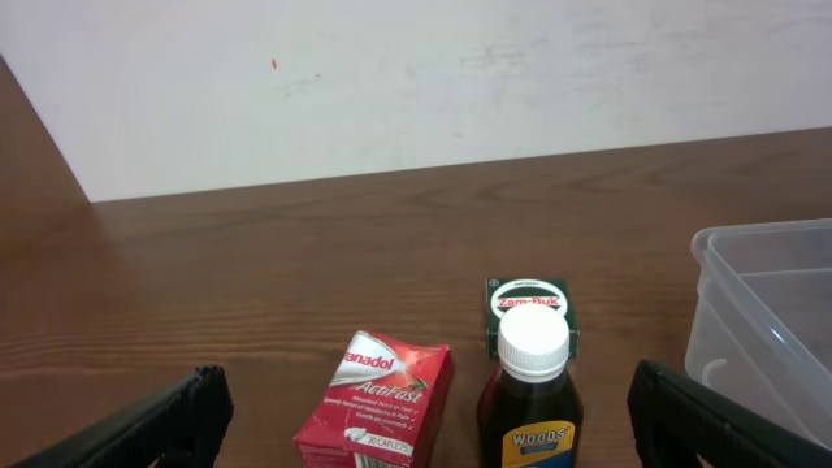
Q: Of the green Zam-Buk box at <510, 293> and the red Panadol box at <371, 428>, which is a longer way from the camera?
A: the green Zam-Buk box
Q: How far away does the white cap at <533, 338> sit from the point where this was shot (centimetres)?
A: 17.7 cm
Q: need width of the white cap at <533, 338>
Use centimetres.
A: 2.9 cm
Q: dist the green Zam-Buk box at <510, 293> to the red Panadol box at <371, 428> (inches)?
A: 5.9 in
